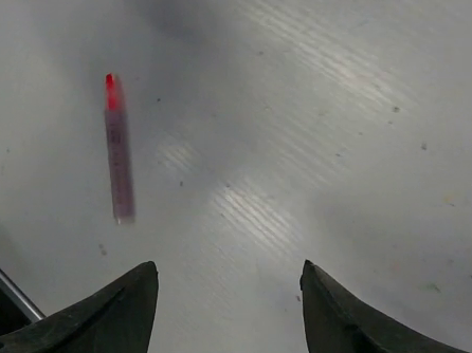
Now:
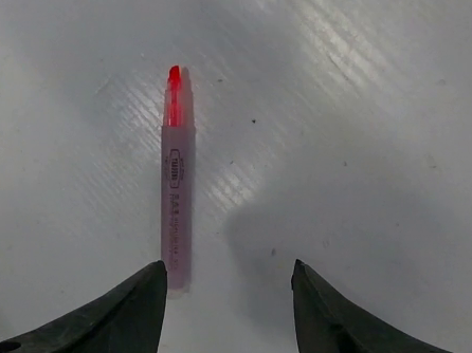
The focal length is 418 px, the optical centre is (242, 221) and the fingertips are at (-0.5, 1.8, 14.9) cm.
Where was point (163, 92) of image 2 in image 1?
[105, 92]
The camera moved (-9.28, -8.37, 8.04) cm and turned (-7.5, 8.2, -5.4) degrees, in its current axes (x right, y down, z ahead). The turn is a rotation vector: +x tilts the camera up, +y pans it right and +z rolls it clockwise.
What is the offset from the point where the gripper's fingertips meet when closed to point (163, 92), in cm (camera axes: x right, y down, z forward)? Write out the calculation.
Match in image 1: (105, 92)
Lens distortion: small
Without the rotation = (105, 92) rotated by (7.5, -8.2, 5.4) degrees = (42, 2)
Parallax in x = 42 - 163 = -121 px
Pixels from centre = 42 - 242 = -200 px
Depth = (focal length · move right - pixels from centre · move ahead) / parallax = (418 · (-9.28) - (-200) · 8.04) / (-121) = (-3879.04 - (-1608)) / (-121) = -2271.04 / (-121) = 18.8 cm
Right of the camera = (x - centre x) · depth / focal length = (163 - 242) · 18.8 / 418 = -3.6 cm
Down from the camera = (y - centre y) · depth / focal length = (92 - 221) · 18.8 / 418 = -5.8 cm
From the fingertips = (right, down, depth) - fingertips = (-3.6, -5.8, 18.8) - (-0.5, 1.8, 14.9) = (-3.1, -7.6, 3.9) cm
Would closing now pinch that exact spot? no
